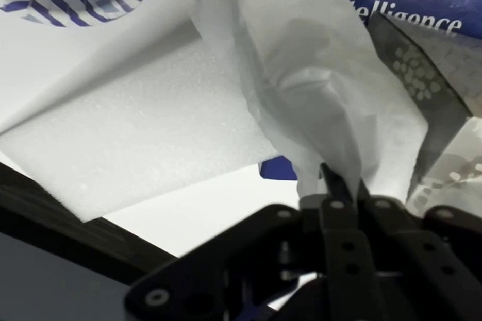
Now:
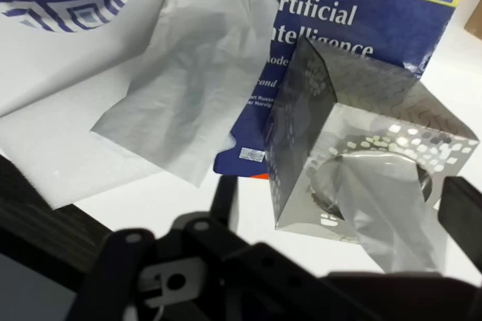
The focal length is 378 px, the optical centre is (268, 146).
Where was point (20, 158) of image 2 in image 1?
[40, 174]
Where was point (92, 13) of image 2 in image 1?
[111, 0]
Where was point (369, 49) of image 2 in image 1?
[457, 23]
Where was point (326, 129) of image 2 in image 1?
[450, 150]
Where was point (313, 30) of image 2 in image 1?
[390, 3]
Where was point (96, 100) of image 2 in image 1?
[121, 104]
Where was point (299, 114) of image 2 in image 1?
hidden
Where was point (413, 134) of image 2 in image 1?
out of view
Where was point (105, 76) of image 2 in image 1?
[131, 76]
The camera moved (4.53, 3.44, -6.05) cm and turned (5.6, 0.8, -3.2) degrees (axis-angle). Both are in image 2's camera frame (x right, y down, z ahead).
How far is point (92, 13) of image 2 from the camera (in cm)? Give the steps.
Match in image 1: (111, 0)
Lens distortion: small
Corrected for the turn = (111, 0) rotated by (-5.6, -0.8, 3.2) degrees = (117, 32)
Shift in x = 117 - 92 = 25 px
Pixels from centre = 117 - 268 = -151 px
Depth = (focal length * move right - pixels from centre * move ahead) / shift = (378 * 4.53 - (-151) * (-6.05)) / 25 = (1712.34 - 913.55) / 25 = 798.79 / 25 = 32.0 cm
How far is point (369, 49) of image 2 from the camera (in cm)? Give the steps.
Match in image 1: (457, 23)
Lens distortion: small
Corrected for the turn = (457, 23) rotated by (-5.6, -0.8, 3.2) degrees = (451, 74)
Shift in x = 451 - 369 = 82 px
Pixels from centre = 451 - 268 = 183 px
Depth = (focal length * move right - pixels from centre * move ahead) / shift = (378 * 4.53 - 183 * (-6.05)) / 82 = (1712.34 - (-1107.15)) / 82 = 2819.49 / 82 = 34.4 cm
